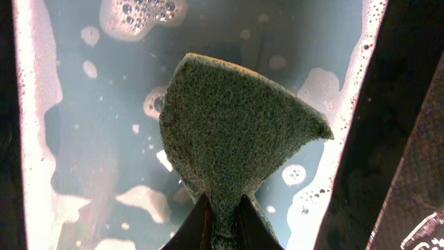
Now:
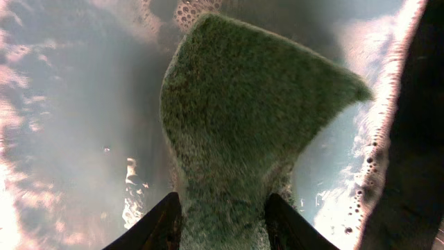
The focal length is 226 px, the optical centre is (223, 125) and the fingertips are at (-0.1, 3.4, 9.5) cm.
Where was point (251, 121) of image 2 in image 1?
[228, 157]
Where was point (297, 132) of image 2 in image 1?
[267, 164]
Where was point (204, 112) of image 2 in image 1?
[192, 145]
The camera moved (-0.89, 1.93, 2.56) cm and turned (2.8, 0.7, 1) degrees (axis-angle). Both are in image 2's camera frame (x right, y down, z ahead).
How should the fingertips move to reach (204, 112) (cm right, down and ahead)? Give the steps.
Same point in image 1: (192, 145)
Lens distortion: small
Without the rotation = (192, 145) rotated by (-2.8, -0.7, -1) degrees = (189, 157)
Disparity in y = 157 − 112 = 45 px
Pixels from centre = 157 − 125 = 32 px
Depth = (focal length × move down − pixels from centre × move ahead) / disparity = (226 × 1.93 − 32 × 2.56) / 45 = (436.18 − 81.92) / 45 = 354.26 / 45 = 7.9 cm
Right of the camera = (x − centre x) × depth / focal length = (204 − 223) × 7.9 / 226 = -0.7 cm
Down from the camera = (y − centre y) × depth / focal length = (112 − 125) × 7.9 / 226 = -0.5 cm
From the fingertips = (right, down, depth) − fingertips = (-0.7, -0.5, 7.9) − (-0.1, 3.4, 9.5) = (-0.6, -3.9, -1.6) cm
If I closed now, would that point be between the fingertips? no
